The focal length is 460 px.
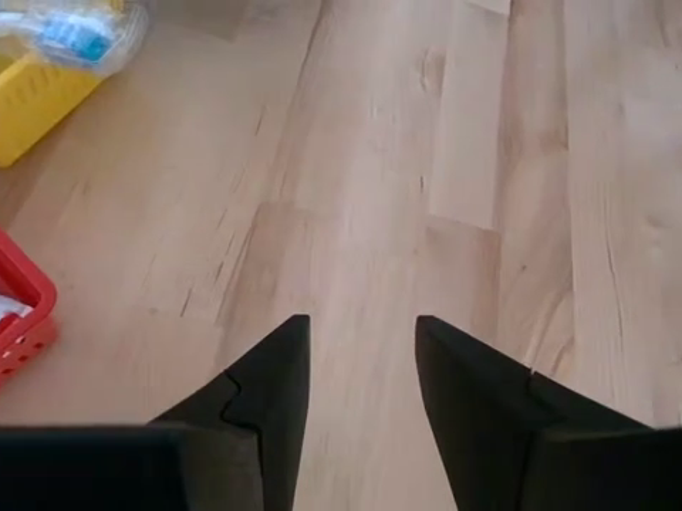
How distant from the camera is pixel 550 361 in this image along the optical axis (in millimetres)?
247

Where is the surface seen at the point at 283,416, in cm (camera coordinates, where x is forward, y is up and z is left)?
(7.4, -2.6, 0.9)

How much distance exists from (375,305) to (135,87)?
18.3 cm

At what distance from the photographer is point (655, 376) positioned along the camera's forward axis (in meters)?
0.26

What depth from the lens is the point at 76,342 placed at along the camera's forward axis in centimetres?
19.9

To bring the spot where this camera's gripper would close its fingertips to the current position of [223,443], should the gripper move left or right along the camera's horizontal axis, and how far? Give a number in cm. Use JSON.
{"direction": "left", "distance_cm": 1.8}

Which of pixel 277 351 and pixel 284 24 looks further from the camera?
pixel 284 24

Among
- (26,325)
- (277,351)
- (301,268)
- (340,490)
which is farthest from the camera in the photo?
(301,268)

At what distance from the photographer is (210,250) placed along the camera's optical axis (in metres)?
0.23

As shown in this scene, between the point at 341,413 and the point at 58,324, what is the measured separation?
135mm

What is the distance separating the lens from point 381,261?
0.813 ft

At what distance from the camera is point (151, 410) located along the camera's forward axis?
7.70 inches

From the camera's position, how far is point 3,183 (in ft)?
0.72

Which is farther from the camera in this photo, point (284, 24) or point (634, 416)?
point (284, 24)

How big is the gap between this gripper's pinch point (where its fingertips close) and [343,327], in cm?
12.1

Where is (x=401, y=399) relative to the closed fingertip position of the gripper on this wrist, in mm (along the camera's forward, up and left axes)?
(112, -49, -23)

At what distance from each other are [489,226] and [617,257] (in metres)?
0.08

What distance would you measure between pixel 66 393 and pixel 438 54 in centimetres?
29.9

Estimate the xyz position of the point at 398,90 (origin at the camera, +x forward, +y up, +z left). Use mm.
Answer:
(298, 107, -37)

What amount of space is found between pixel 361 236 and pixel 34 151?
6.91 inches

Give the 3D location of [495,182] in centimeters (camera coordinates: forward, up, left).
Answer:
(28.6, 4.5, -9.4)

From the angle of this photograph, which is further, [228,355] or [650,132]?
[650,132]

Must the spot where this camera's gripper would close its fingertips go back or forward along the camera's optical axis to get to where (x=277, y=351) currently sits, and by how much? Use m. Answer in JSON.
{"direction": "back", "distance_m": 0.025}

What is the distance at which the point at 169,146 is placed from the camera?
0.810ft

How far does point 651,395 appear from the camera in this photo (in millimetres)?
252

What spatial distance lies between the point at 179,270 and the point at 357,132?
133 millimetres

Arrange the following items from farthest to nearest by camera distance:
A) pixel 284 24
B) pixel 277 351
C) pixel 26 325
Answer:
pixel 284 24, pixel 26 325, pixel 277 351
